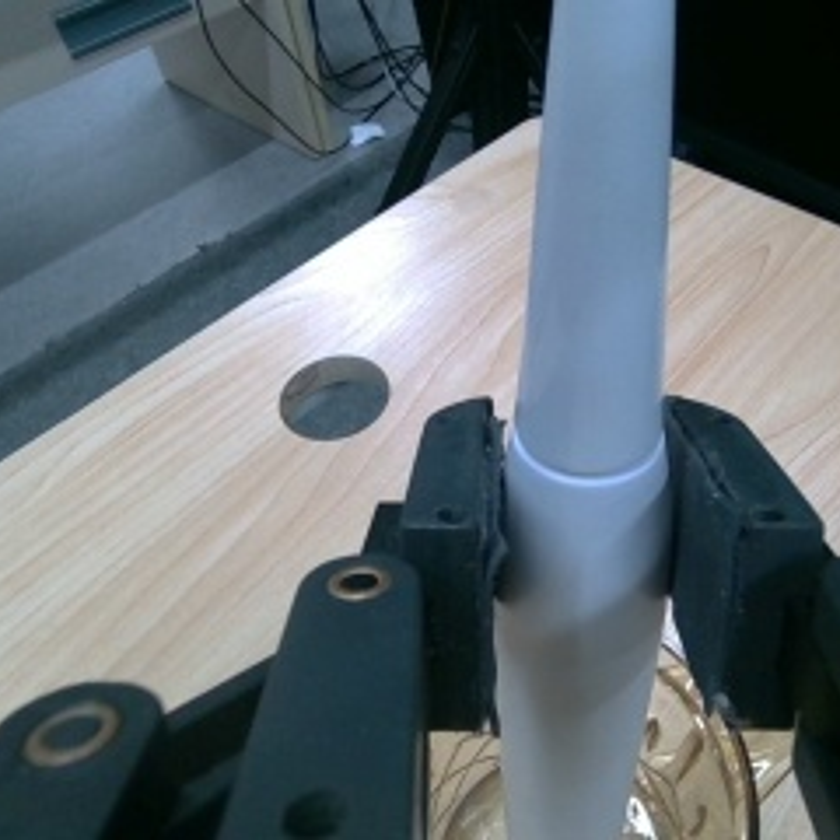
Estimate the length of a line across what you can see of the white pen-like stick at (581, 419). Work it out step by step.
True size ≈ 1.7 cm
Edges: (515, 416), (658, 423)
Size in pixels = sqrt((658 - 515)^2 + (423 - 416)^2) = 143 px
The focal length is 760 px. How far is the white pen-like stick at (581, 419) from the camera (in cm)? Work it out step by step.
Distance = focal length * true size / size in pixels = 760 * 1.7 / 143 = 9.0 cm
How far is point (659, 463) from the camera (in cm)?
9.1
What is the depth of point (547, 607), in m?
0.095
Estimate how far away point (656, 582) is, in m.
0.097
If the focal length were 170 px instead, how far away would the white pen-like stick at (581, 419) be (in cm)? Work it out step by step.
Distance = focal length * true size / size in pixels = 170 * 1.7 / 143 = 2.0 cm
